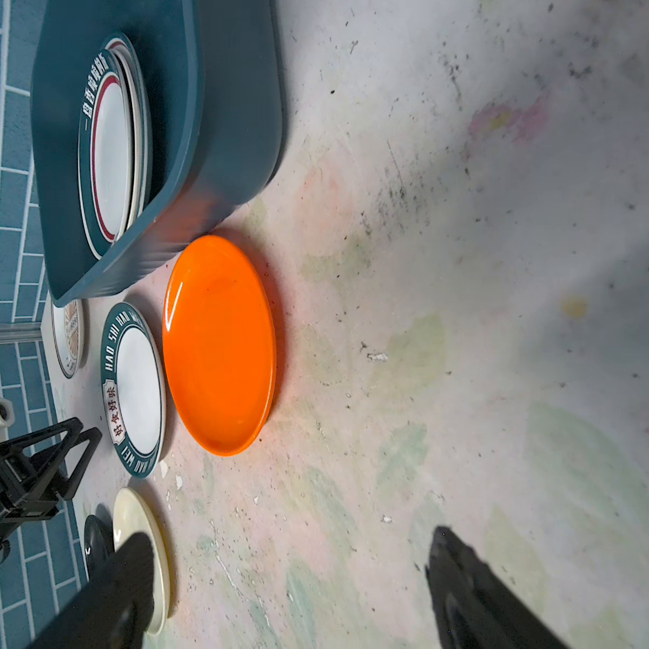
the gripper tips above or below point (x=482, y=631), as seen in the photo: above
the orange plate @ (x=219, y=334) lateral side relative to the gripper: left
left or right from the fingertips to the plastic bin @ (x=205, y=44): left
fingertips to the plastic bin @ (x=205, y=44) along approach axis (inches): 5.7
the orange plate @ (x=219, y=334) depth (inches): 11.2
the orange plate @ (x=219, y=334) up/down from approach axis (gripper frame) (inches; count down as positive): 1.5
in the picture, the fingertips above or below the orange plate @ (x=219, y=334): below
